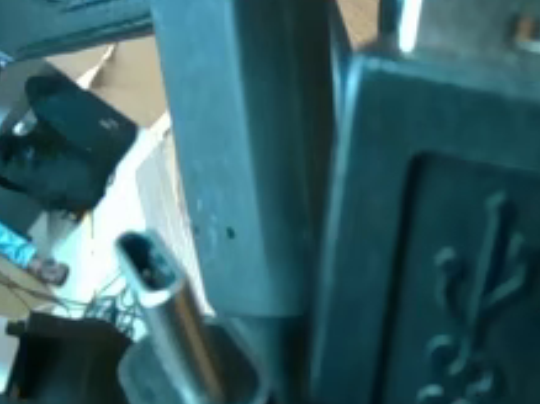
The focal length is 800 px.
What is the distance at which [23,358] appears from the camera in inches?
17.12

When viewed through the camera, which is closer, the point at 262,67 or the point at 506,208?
the point at 506,208

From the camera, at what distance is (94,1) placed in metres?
0.17

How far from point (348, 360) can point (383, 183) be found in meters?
0.01

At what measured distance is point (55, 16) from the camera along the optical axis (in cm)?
16.7

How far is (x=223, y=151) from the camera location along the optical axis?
79 mm

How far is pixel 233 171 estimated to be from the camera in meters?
0.08

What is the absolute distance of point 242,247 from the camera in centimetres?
7.9

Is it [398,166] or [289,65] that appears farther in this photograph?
[289,65]

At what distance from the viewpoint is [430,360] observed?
0.192 ft

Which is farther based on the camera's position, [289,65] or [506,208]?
[289,65]

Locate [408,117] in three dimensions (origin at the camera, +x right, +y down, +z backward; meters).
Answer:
(0.010, -0.006, -0.055)

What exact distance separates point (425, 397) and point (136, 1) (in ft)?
0.41

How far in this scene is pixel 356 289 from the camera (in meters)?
0.06

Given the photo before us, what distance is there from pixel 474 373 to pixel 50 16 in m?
0.13

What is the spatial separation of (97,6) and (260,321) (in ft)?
0.34

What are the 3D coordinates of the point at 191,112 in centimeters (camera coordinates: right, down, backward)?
(-0.7, -0.9, -8.2)

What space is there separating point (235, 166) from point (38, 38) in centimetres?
10.5

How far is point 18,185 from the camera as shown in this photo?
3662 mm

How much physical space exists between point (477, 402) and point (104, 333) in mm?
418

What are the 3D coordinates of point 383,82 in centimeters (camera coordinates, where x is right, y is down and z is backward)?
(0.8, -0.8, -5.5)
